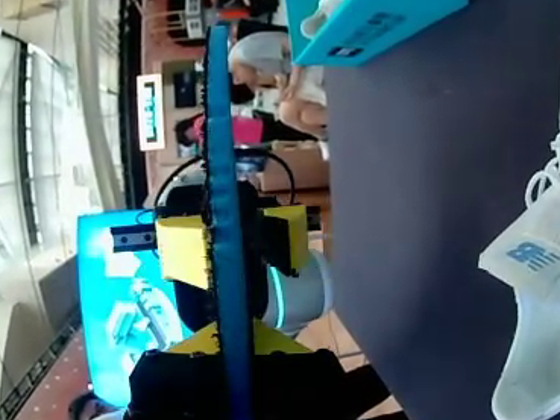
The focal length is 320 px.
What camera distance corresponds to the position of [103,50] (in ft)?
17.963

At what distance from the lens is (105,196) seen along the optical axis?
554.1cm

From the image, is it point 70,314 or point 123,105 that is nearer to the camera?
point 70,314

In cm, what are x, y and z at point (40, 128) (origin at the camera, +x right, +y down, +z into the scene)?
(-462.2, -160.9, 480.4)

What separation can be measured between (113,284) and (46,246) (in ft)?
17.551

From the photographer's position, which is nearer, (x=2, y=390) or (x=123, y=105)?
(x=2, y=390)

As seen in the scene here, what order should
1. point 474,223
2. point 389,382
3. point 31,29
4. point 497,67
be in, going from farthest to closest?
point 31,29, point 389,382, point 474,223, point 497,67

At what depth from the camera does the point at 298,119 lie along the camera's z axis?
6.738 feet

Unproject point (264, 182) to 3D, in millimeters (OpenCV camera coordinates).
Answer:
(-143, -261, 3054)

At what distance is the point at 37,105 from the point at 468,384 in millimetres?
6961

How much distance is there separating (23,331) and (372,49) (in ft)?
19.609

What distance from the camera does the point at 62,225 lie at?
530.0cm

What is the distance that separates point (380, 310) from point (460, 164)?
37.2 cm

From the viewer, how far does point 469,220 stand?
353mm

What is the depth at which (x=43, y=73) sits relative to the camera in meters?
4.555

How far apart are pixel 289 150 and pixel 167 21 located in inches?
191.15

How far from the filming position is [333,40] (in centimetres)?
44.1

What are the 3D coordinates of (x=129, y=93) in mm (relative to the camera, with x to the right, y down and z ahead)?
(-3206, -2556, 6060)

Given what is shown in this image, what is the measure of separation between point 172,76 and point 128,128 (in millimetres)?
1467

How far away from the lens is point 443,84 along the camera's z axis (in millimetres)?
364

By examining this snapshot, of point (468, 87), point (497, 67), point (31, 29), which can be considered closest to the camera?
point (497, 67)

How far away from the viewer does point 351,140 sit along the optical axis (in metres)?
0.718

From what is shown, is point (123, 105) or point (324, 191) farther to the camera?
point (123, 105)
